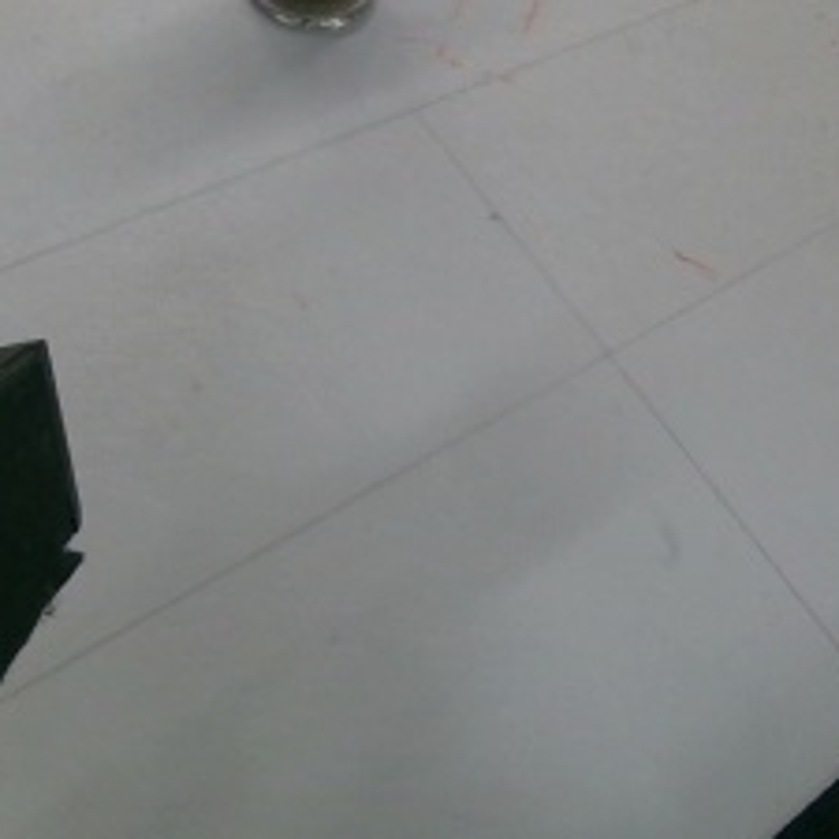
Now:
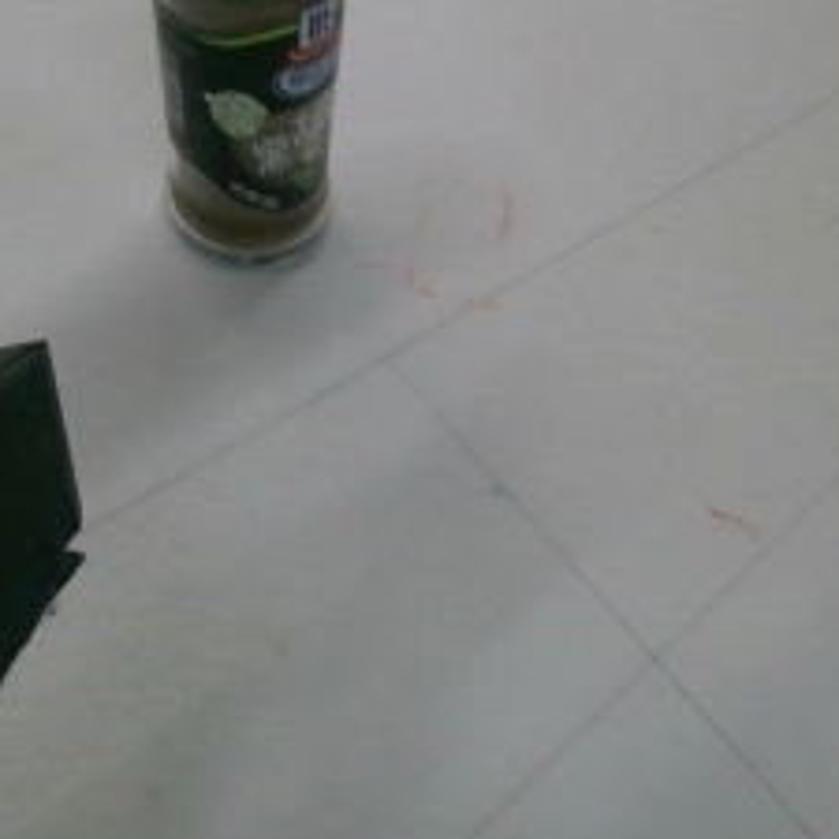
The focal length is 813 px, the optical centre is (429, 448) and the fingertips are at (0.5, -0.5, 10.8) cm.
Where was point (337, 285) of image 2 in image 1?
[377, 52]
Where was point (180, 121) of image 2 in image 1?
out of view
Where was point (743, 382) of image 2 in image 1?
[726, 160]
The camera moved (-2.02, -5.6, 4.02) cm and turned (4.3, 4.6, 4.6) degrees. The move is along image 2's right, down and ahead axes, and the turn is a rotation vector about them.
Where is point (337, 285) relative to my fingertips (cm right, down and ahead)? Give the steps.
In image 1: (377, 52)
Lens distortion: small
Without the rotation = (377, 52) rotated by (-4.3, -4.6, -4.6) degrees = (285, 129)
Disparity in y = 129 - 285 = -156 px
Pixels from centre = 129 - 448 = -319 px
Depth = (focal length * move down - pixels from centre * move ahead) / disparity = (813 * (-5.6) - (-319) * 4.02) / (-156) = (-4552.8 - (-1282.38)) / (-156) = -3270.42 / (-156) = 21.0 cm
Right of the camera = (x - centre x) * depth / focal length = (337 - 429) * 21.0 / 813 = -2.4 cm
Down from the camera = (y - centre y) * depth / focal length = (285 - 448) * 21.0 / 813 = -4.2 cm
From the fingertips = (right, down, depth) - fingertips = (-2.4, -4.2, 21.0) - (0.5, -0.5, 10.8) = (-2.9, -3.7, 10.2) cm
Between the fingers? no
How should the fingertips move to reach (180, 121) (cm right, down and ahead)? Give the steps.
In image 1: out of view, so can't triangulate
Estimated depth ≈ 17.0 cm
Right of the camera = (x - centre x) * depth / focal length = (180 - 429) * 17.0 / 813 = -5.2 cm
Down from the camera = (y - centre y) * depth / focal length = (121 - 448) * 17.0 / 813 = -6.8 cm
From the fingertips = (right, down, depth) - fingertips = (-5.2, -6.8, 17.0) - (0.5, -0.5, 10.8) = (-5.7, -6.3, 6.2) cm
Between the fingers? no
